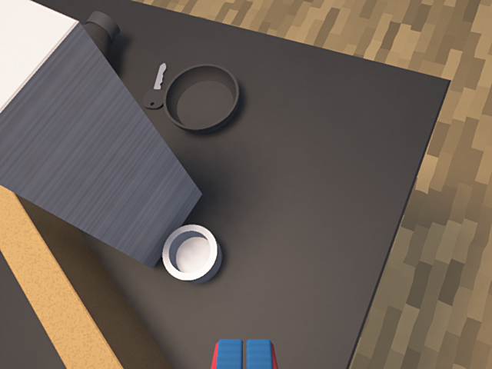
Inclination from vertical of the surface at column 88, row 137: 0 deg
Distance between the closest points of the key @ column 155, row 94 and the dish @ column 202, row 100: 9 millimetres
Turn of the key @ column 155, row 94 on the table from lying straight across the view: 81 deg
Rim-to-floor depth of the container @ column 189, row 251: 16 millimetres
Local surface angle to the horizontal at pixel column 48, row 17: 0 deg
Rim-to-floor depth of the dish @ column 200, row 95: 15 millimetres
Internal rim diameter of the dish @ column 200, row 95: 65 millimetres
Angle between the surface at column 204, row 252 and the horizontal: 0 deg
